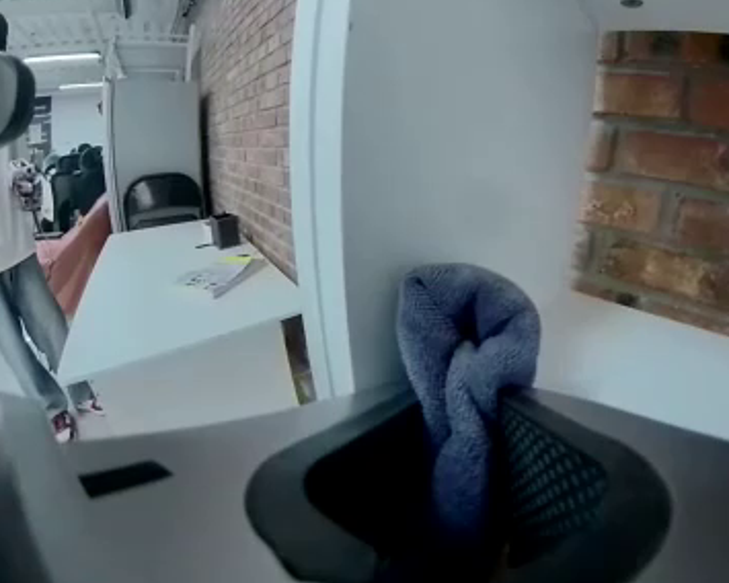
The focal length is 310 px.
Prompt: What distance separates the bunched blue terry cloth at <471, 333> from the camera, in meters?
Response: Approximately 0.105 m.

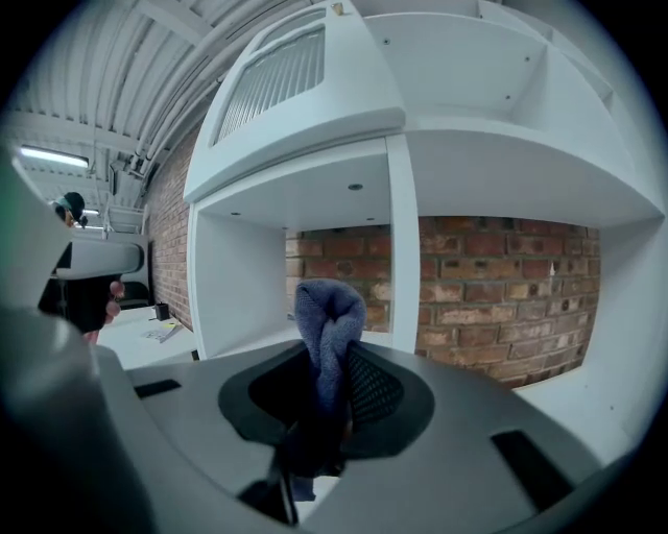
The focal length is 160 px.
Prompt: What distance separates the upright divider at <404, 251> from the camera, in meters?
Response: Approximately 0.094 m.

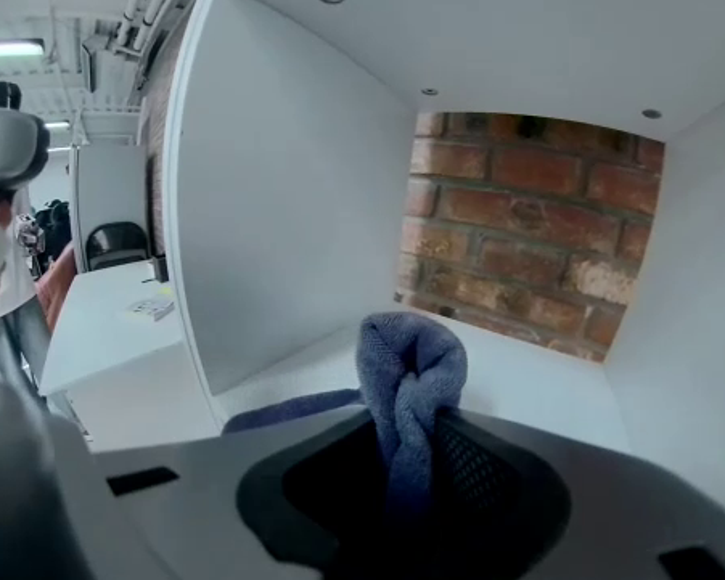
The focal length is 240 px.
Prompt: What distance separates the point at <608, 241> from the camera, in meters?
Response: Approximately 0.197 m.

